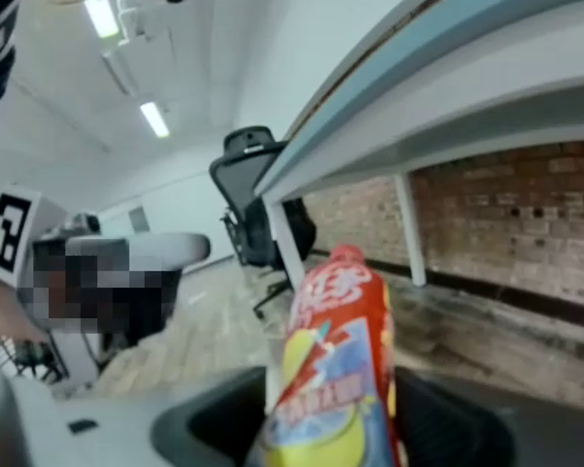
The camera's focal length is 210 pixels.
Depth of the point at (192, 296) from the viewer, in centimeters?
257.8 centimeters

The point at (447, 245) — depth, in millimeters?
879 millimeters

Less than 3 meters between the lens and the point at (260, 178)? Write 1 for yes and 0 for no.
1

